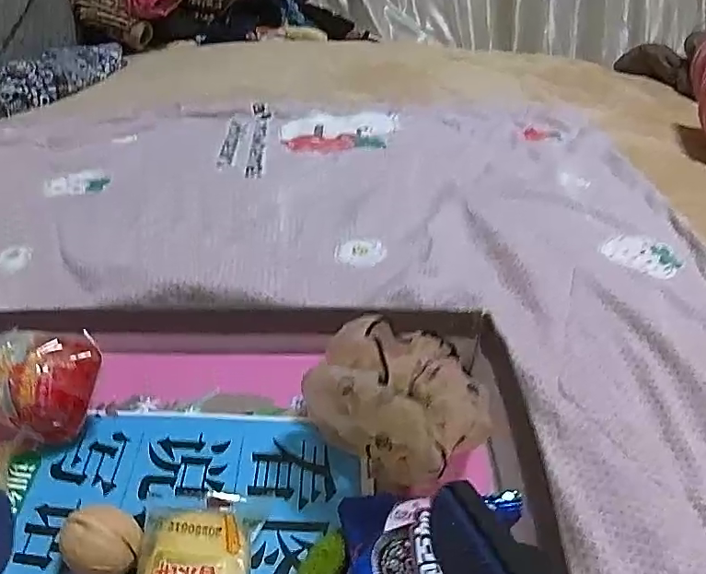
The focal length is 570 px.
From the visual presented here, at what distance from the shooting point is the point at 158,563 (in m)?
0.175

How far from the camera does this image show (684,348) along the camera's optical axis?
329 mm

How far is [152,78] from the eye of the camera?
1052 millimetres

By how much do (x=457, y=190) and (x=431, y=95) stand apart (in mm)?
449

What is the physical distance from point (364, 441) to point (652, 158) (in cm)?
66.2

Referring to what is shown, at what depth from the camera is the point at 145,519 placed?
8.68 inches

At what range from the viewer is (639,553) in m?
0.212

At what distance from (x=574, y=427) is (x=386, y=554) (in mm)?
150

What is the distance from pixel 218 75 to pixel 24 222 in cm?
68.4

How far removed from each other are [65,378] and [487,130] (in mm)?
591

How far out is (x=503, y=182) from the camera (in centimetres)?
52.6

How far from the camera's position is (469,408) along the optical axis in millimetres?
233

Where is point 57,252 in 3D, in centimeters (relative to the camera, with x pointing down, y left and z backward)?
(-3.0, 23.0, -40.2)

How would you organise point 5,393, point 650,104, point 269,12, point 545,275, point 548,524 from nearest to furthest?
point 548,524, point 5,393, point 545,275, point 650,104, point 269,12

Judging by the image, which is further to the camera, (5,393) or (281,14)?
(281,14)

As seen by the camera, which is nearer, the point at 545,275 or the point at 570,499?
the point at 570,499

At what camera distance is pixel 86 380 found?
0.247 meters

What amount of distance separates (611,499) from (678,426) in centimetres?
7.7

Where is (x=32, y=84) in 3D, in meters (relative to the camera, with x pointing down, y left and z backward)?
(-0.427, 0.619, -0.955)

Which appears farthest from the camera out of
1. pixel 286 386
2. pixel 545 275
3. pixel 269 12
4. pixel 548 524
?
pixel 269 12

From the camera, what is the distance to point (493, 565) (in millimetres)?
86

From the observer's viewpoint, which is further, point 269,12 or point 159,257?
point 269,12

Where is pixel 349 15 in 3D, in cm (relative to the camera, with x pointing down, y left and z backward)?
(-113.5, -3.3, -219.0)
